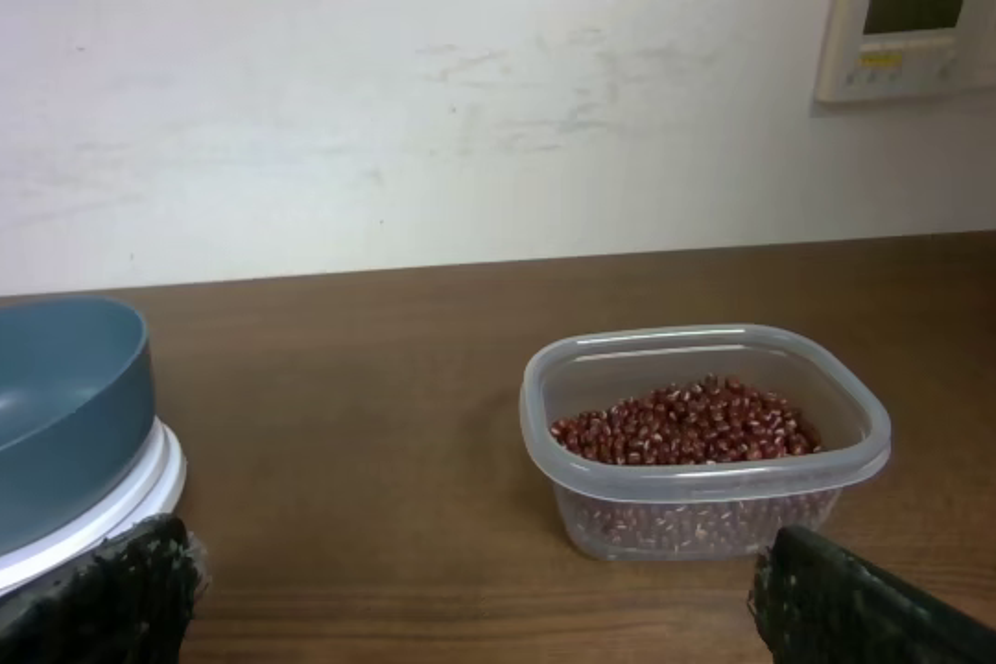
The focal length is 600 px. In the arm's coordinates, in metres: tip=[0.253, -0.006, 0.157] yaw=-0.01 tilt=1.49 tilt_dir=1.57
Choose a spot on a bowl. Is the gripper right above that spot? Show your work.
Bowl: pixel (23, 375)
Where the gripper would land: below the picture
Offset right in the picture ≈ -0.288 m
Offset up in the picture ≈ 0.230 m
Picture right, in the arm's axes = (cos(yaw), sin(yaw)) = (cos(-0.01), sin(-0.01)) = (1.000, -0.010)
Picture up, in the arm's axes = (-sin(yaw), cos(yaw)) = (0.010, 1.000)
Move = offset right · picture right + offset up · picture up = -0.288 · (1.000, -0.010) + 0.230 · (0.010, 1.000) = (-0.286, 0.233) m
Target = tip + move = (0.253, -0.006) + (-0.286, 0.233) = (-0.033, 0.227) m
Distance to move = √((-0.286)² + 0.233²) = 0.369 m
Lined up (within 0.02 m)? 0.369 ≥ 0.02, so no
